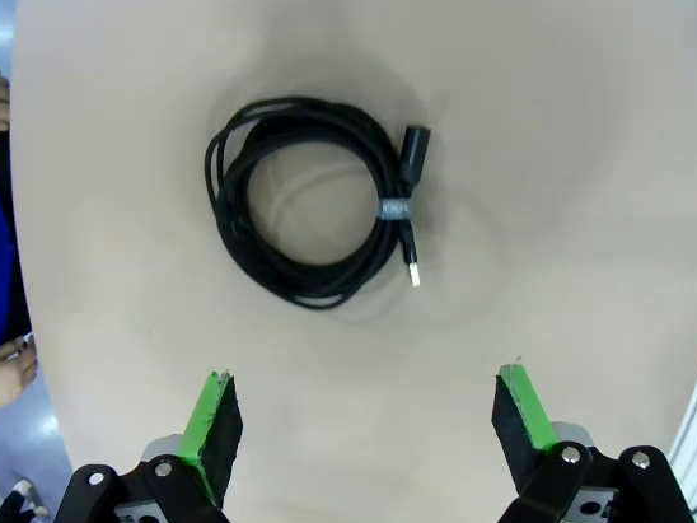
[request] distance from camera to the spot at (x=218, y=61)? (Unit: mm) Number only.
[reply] 280
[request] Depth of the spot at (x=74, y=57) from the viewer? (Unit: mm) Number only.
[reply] 311
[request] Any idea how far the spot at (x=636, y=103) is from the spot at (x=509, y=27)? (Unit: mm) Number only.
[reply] 86
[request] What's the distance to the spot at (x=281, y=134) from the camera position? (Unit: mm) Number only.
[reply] 260
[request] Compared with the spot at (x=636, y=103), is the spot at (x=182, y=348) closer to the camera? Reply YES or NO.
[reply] NO
